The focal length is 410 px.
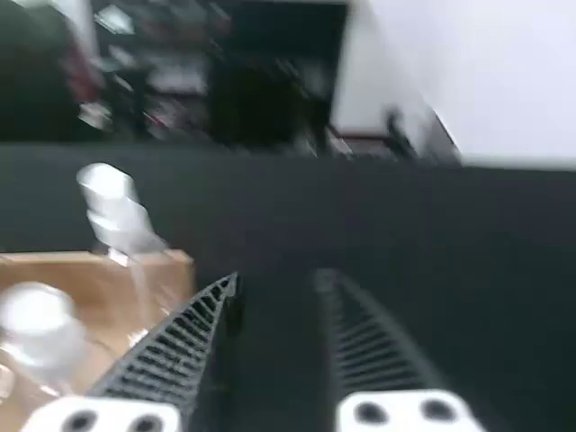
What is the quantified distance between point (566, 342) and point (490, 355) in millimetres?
59

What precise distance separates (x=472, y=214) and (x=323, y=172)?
146 mm

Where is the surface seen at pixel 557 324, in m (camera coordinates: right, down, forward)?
(0.201, 0.083, 0.299)

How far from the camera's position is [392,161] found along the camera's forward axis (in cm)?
43.5

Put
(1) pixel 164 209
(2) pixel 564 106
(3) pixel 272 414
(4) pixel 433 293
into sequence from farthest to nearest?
(2) pixel 564 106 > (1) pixel 164 209 > (4) pixel 433 293 > (3) pixel 272 414

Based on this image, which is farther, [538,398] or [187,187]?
[187,187]

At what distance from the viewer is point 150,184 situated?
405mm

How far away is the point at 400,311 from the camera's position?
11.91 inches

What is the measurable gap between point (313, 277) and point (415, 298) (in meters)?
0.08

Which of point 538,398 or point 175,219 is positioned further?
point 175,219

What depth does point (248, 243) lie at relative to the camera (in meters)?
0.35

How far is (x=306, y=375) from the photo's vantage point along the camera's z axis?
266 mm

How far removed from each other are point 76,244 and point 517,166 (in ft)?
1.44

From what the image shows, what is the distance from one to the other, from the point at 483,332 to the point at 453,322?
2.1 cm

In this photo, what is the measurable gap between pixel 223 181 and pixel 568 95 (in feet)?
1.97

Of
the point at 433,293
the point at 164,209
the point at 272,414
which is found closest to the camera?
the point at 272,414

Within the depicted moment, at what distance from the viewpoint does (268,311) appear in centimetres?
30.0

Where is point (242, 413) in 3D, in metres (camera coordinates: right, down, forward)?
(-0.024, 0.122, 0.248)

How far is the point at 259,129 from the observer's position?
1.52m

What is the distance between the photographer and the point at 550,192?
40.2 cm

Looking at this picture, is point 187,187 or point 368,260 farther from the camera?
point 187,187

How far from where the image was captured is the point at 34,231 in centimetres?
35.4

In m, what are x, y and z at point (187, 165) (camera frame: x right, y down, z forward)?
(-0.100, -0.049, 0.428)
